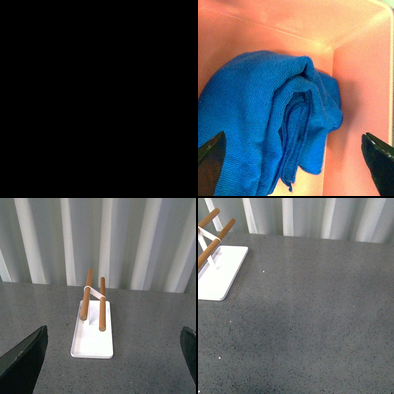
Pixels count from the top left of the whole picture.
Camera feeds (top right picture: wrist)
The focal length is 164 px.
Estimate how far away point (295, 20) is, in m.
0.225
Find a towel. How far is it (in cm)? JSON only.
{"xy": [269, 122], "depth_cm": 16.9}
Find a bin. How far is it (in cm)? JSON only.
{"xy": [359, 98], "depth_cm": 20.5}
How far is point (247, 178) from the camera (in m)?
0.166
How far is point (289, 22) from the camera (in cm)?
22.8
